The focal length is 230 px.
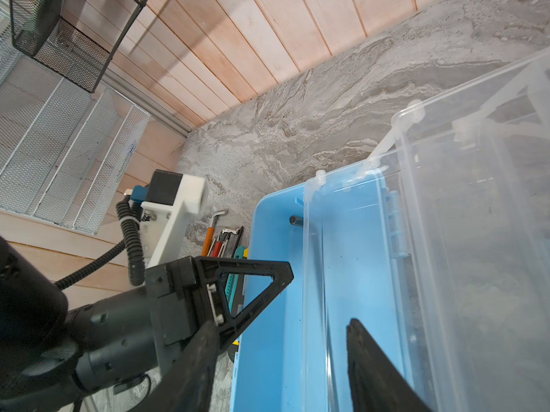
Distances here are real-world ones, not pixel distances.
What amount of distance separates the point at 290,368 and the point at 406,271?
17.3 centimetres

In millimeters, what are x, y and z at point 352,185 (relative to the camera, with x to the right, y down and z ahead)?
(73, -18, 218)

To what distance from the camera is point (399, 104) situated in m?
0.291

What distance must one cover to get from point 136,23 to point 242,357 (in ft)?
2.133

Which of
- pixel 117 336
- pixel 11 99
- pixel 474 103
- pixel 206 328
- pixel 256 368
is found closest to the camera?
pixel 206 328

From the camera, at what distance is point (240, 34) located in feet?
1.533

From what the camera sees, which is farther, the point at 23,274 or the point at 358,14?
the point at 358,14

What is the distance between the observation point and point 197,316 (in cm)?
15.8

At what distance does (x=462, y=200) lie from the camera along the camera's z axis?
0.212 metres

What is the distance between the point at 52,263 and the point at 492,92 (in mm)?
835

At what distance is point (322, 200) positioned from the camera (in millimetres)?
216

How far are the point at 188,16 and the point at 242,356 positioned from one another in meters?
0.570

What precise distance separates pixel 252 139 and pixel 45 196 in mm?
488

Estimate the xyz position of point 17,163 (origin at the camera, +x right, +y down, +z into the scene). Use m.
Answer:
(-0.536, -0.084, 0.483)

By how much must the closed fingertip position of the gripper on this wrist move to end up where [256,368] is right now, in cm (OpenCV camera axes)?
(-1.9, 10.5, 14.0)

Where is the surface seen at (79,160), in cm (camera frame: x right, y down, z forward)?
(-49.2, -10.8, 58.5)

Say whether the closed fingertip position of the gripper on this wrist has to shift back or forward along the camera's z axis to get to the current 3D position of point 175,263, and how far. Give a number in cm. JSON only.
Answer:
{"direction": "forward", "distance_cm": 6.7}

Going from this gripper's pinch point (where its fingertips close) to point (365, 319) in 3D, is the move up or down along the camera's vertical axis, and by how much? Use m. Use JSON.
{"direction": "down", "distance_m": 0.057}

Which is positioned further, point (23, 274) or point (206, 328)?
point (23, 274)

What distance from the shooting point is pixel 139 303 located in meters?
0.163

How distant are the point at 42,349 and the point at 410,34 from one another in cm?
48.4

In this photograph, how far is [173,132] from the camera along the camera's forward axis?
2.634ft

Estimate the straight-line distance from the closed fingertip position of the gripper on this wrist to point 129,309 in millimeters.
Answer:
121

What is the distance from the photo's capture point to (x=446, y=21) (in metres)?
0.289

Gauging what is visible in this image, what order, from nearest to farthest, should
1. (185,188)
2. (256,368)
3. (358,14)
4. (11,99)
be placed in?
(185,188) → (256,368) → (358,14) → (11,99)

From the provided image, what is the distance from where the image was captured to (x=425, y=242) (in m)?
0.108

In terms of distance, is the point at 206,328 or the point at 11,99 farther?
the point at 11,99
